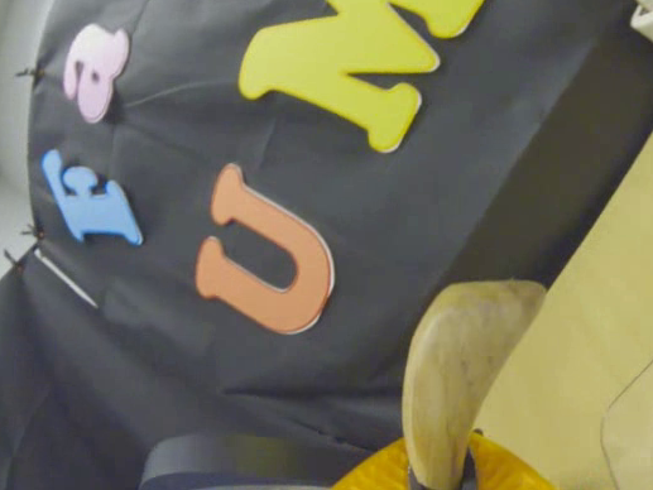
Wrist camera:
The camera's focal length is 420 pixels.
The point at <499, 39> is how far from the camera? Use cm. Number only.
48.4
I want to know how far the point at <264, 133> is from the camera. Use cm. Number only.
67.9
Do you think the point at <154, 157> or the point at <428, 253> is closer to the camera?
point at <428, 253>
